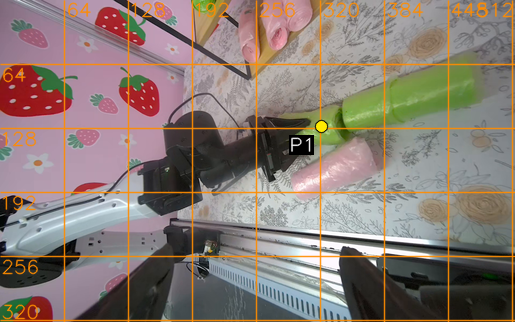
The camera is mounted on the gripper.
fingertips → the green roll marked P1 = 0.247 m.
